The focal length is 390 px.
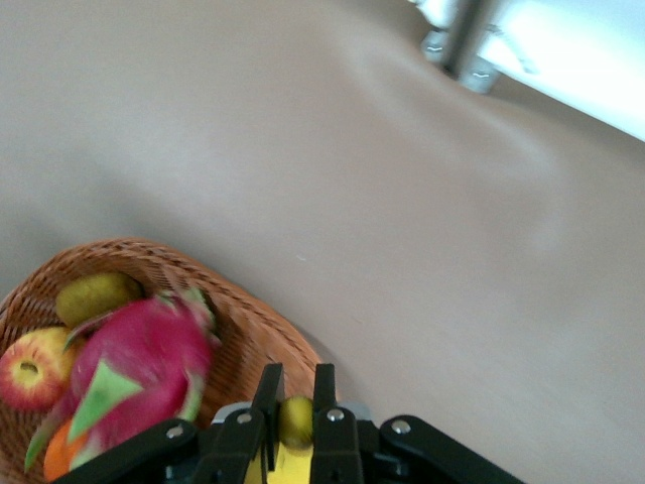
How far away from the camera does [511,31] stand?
1.087ft

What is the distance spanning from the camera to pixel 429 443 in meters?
0.102

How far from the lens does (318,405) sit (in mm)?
125

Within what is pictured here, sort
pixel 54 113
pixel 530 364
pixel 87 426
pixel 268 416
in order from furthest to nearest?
pixel 54 113
pixel 530 364
pixel 87 426
pixel 268 416

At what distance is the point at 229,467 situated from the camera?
0.289ft

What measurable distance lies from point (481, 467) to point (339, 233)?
1.040 ft

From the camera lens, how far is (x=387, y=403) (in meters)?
0.372

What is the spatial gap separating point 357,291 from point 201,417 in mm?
192

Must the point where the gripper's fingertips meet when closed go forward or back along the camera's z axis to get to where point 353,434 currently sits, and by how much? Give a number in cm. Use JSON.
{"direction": "back", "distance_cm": 5.6}

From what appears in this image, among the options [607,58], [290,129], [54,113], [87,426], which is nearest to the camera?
[87,426]

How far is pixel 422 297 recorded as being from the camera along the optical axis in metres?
0.385

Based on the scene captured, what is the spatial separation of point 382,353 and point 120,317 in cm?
23.6

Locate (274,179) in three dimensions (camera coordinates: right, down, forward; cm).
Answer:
(-5.4, -6.8, 41.6)

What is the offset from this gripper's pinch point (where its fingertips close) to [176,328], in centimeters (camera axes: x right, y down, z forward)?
(-10.8, 0.8, 14.8)

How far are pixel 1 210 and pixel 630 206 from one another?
0.671m

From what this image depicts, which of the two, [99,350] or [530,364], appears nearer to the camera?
[99,350]

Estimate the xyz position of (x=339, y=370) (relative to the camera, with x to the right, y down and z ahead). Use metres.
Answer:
(0.014, 0.124, 0.380)

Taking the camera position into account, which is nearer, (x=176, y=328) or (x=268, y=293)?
(x=176, y=328)

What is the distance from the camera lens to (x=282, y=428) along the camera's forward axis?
0.132 metres

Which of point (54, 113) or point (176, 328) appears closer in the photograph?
point (176, 328)

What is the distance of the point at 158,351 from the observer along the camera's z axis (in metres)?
0.296

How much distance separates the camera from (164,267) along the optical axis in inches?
13.81

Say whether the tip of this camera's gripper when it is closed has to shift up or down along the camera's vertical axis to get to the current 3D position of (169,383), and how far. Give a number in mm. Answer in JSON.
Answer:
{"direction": "down", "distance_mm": 47}

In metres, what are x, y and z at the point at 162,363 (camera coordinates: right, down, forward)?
(-0.123, 0.091, 0.294)

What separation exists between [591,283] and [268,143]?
0.355 metres

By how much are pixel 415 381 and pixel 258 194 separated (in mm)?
247

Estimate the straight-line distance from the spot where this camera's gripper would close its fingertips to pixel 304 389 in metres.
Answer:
0.169
